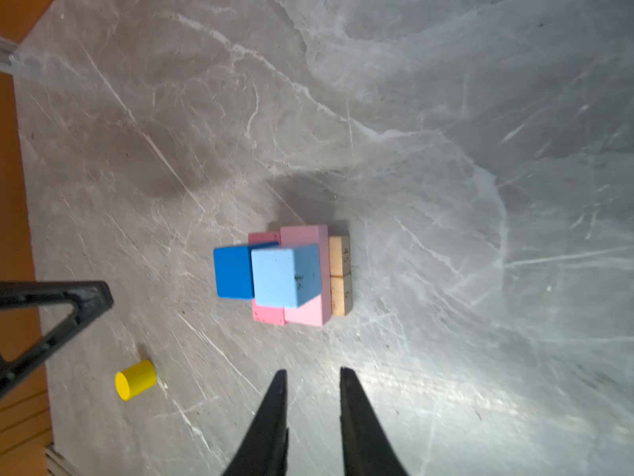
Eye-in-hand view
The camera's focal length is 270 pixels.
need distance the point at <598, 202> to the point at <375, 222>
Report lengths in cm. Estimated: 10.7 cm.
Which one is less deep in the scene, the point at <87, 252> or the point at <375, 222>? That would be the point at <375, 222>.
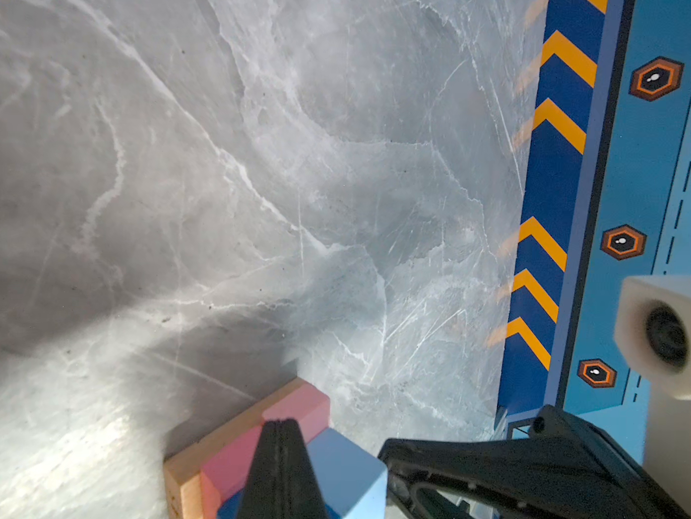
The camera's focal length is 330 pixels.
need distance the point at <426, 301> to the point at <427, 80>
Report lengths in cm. Estimated: 16.0 cm.
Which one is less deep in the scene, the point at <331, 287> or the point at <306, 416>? That would be the point at <306, 416>.
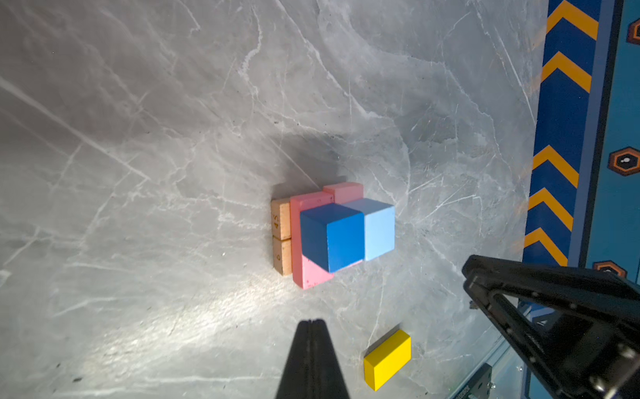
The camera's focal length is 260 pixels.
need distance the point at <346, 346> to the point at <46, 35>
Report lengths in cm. Estimated: 30.1 cm.
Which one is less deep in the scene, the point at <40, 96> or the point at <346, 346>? That would be the point at <40, 96>.
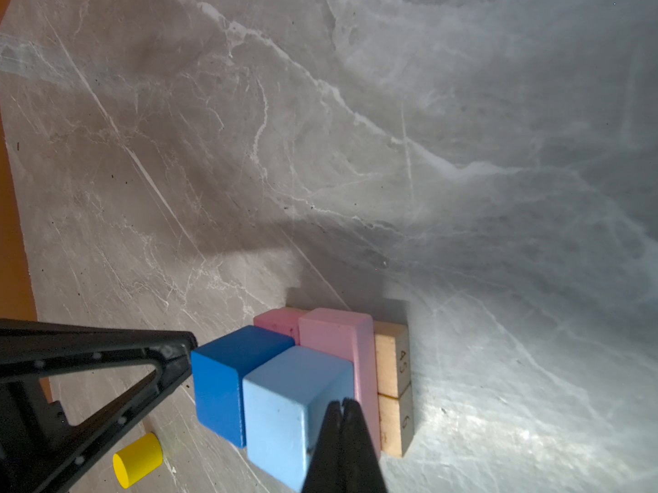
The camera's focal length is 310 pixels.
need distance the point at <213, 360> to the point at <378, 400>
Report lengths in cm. Estimated: 6.9 cm.
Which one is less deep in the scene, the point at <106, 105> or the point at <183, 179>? That would be the point at <183, 179>.
